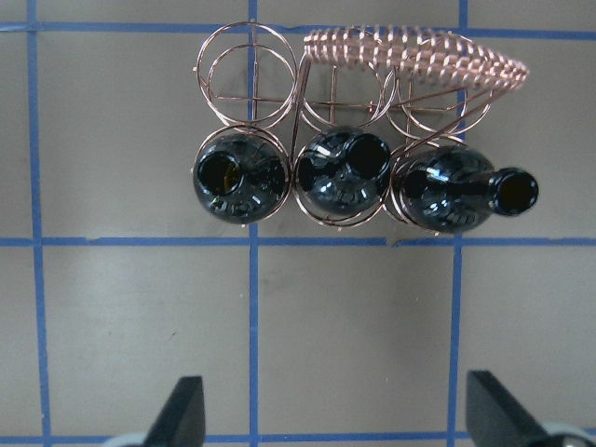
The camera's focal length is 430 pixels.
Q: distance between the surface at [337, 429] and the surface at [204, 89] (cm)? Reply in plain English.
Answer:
Best guess: 42.8 cm.
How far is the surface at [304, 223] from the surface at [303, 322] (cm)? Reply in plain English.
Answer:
Roughly 11.6 cm in a straight line.
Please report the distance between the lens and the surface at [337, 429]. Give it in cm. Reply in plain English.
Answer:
The depth is 51.8 cm.
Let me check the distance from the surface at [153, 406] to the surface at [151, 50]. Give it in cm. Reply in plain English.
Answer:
Best guess: 41.0 cm.
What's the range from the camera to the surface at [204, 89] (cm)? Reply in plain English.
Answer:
Looks like 48.2 cm.
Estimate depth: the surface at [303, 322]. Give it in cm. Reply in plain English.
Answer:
50.6 cm or so.
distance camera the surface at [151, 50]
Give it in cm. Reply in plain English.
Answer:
About 47.6 cm from the camera.
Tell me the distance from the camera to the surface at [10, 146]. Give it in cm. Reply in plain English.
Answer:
It's roughly 47.9 cm from the lens.
